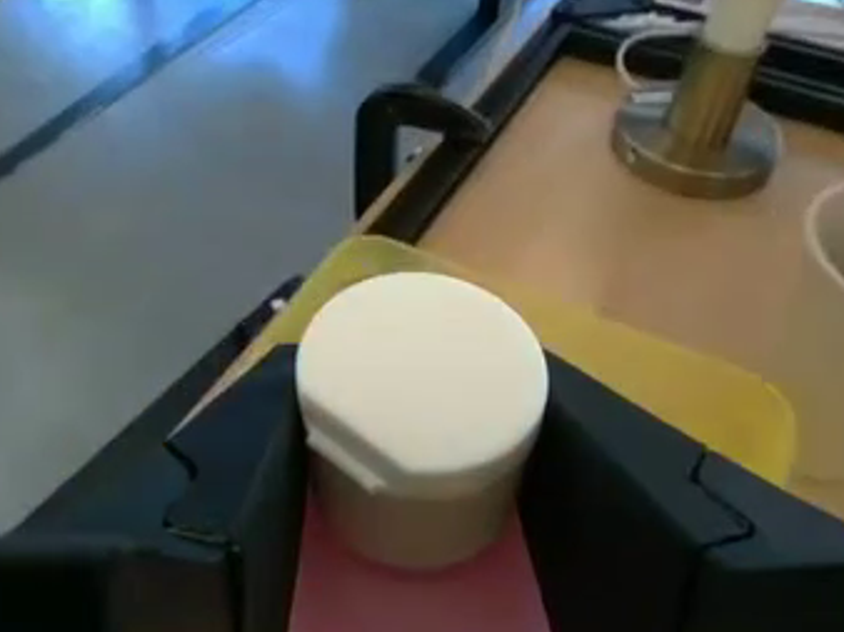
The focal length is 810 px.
Side to side, the width of the white cap is about 27 millimeters.
As far as I can tell, the white cap is 89 millimeters from the camera.
